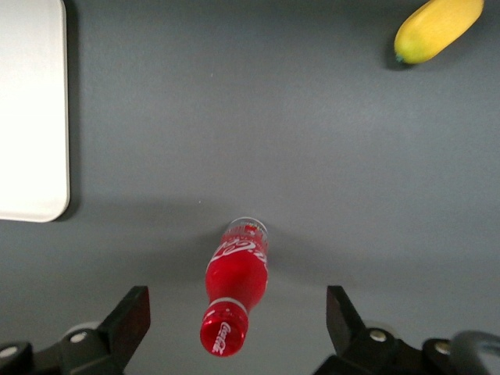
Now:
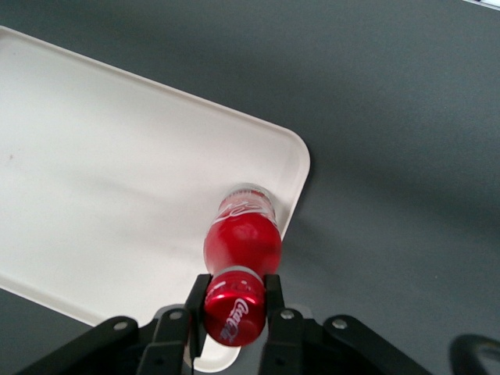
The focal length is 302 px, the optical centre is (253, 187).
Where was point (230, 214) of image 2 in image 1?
moved
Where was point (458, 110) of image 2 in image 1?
out of view
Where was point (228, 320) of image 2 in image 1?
moved
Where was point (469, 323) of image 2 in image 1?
[251, 108]
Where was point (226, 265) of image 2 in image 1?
moved
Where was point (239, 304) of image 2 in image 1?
moved
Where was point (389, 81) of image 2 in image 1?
out of view
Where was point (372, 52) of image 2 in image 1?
out of view
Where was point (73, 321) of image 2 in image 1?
out of view
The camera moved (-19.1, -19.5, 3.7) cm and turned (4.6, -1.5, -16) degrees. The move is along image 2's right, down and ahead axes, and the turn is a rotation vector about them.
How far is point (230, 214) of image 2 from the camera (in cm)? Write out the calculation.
Same point in image 1: it moved, so can't triangulate
Depth by eye: about 19.4 cm
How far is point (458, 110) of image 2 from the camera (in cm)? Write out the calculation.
Same point in image 1: out of view, so can't triangulate
Depth by eye: about 29.5 cm
